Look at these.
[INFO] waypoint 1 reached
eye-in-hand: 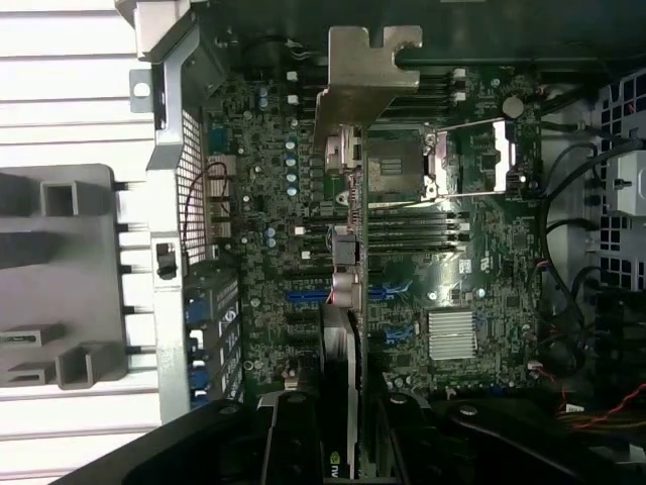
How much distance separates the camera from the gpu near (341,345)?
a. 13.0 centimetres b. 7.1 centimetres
a.
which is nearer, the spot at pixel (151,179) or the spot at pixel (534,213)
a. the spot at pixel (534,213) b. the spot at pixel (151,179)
b.
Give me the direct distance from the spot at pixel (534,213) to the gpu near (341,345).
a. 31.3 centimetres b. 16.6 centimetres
a.
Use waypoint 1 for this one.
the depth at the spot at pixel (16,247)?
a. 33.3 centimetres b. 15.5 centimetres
a.
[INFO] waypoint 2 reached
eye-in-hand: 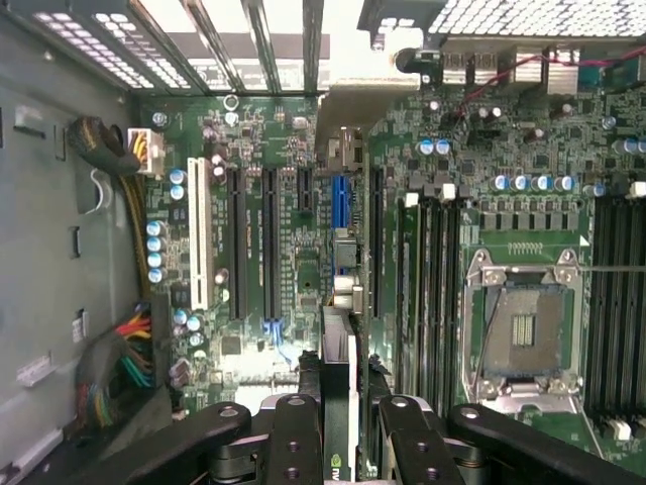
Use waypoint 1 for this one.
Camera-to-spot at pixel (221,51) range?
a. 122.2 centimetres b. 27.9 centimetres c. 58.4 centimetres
b.
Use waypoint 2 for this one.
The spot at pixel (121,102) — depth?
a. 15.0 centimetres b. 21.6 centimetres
b.
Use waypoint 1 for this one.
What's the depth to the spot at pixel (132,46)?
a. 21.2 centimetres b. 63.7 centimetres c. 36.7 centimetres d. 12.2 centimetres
c.
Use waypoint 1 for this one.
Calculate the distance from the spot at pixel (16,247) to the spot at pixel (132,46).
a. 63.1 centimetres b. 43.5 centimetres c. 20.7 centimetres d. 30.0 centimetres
c.
